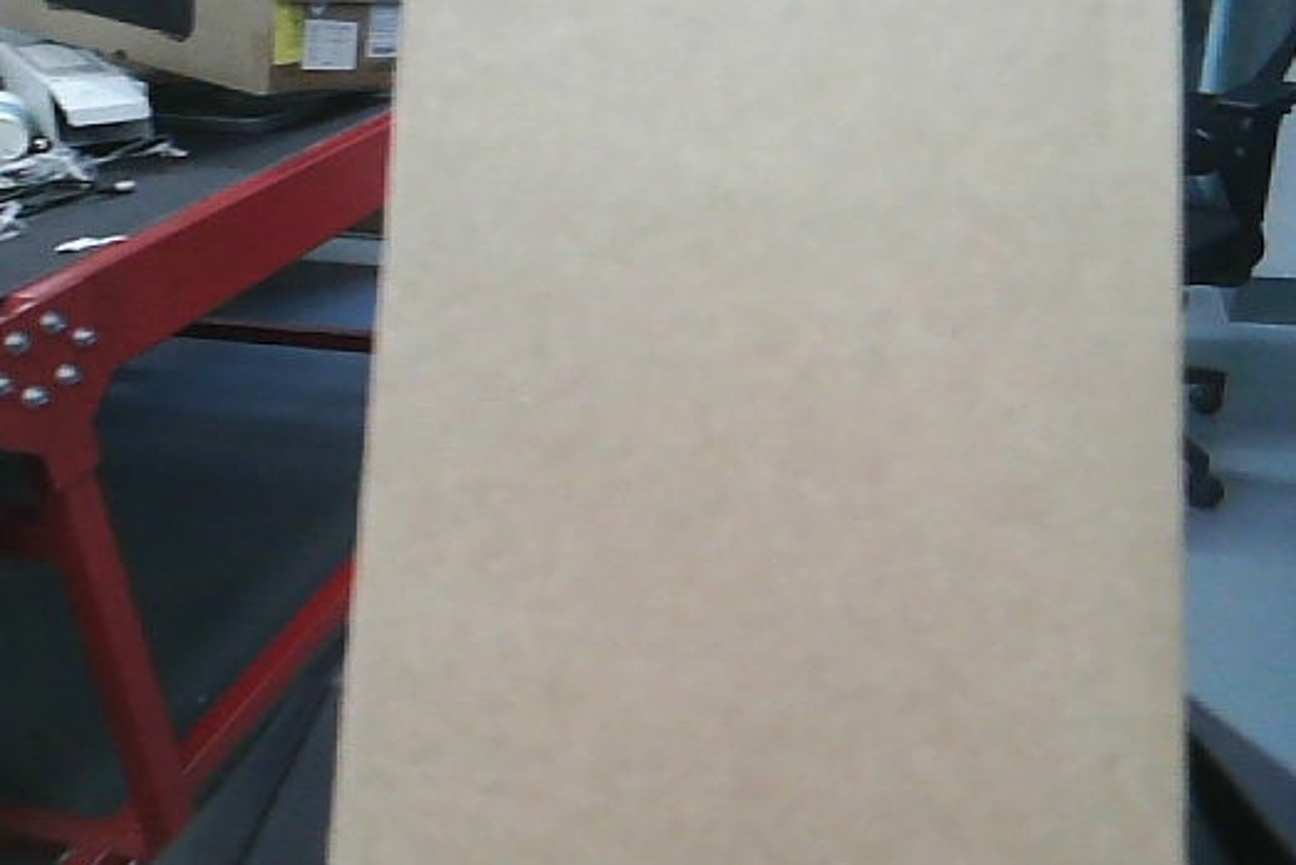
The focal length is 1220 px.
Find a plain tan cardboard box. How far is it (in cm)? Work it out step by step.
Position in the image: (766, 700)
Endpoints: (367, 463), (1175, 463)
Span in the image = 1175 - 367 = 808 px
True span: about 5.1 cm
Depth = focal length * true span / span in the image = 1220 * 5.1 / 808 = 7.7 cm
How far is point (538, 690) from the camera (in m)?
0.076
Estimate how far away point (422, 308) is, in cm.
7.9
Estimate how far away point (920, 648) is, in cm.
7.7
